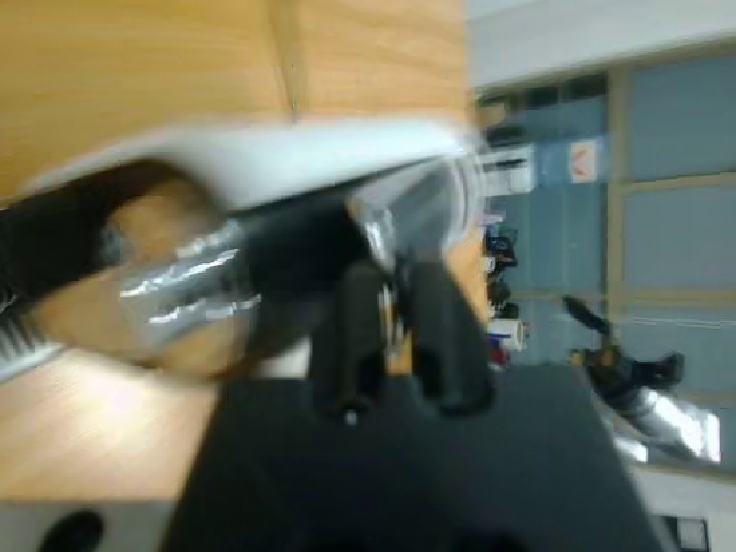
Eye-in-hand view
The depth at point (656, 18) is 1.59 meters.
The 3D distance between point (733, 267) and point (424, 19) comes to 2.65 meters.
The distance from the camera to point (691, 119) is 2.16 meters.
Seen from the camera, point (424, 19) lies at a depth of 0.70 meters.
The camera is separated from point (11, 306) by 0.22 meters.
From the viewpoint of this photo, point (8, 274) is 0.21 meters away.
In this image, the depth of point (640, 183) is roughly 2.37 meters.
The z-distance from the camera to point (733, 267) is 2.27 meters.
